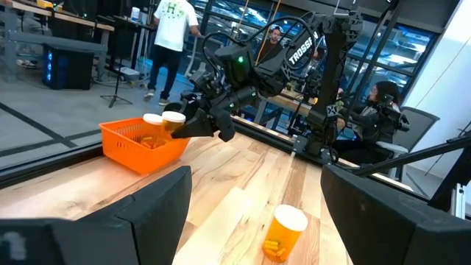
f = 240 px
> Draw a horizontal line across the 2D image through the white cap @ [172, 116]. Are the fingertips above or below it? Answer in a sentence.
In the 2D image, the fingertips are below the white cap @ [172, 116].
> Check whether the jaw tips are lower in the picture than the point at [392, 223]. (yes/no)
No.
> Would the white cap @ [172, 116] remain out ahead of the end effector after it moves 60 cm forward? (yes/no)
no
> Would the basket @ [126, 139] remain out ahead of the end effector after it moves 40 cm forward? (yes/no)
no
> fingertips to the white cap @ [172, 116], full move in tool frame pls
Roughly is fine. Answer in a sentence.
Move 14 cm to the left, 7 cm down and 34 cm forward.
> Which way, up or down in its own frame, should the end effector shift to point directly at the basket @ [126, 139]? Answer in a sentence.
In the end effector's frame, pointing straight at the basket @ [126, 139] requires the gripper to move down.
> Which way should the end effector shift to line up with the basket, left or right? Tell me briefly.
Should be left.
